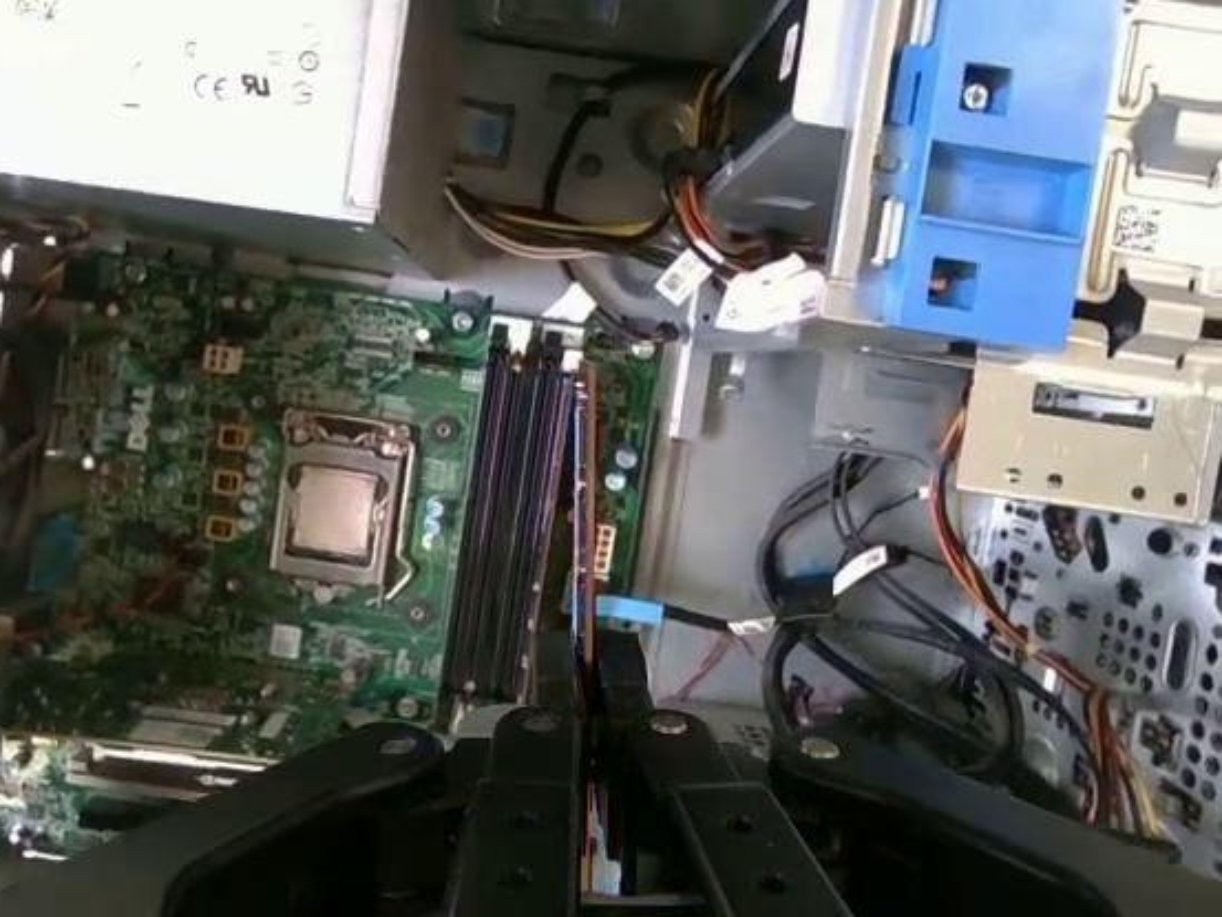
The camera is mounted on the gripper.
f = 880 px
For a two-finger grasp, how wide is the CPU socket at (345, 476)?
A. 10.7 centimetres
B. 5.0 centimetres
B
